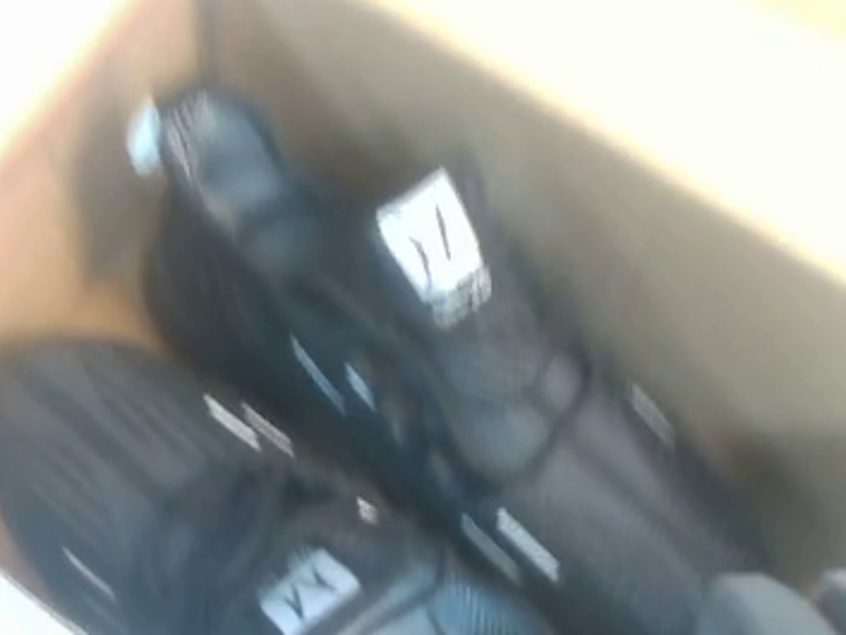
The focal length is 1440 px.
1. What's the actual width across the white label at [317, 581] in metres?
0.025 meters.
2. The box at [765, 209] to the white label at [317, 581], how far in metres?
0.174 meters.
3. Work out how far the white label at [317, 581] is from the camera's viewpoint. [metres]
0.418 meters.
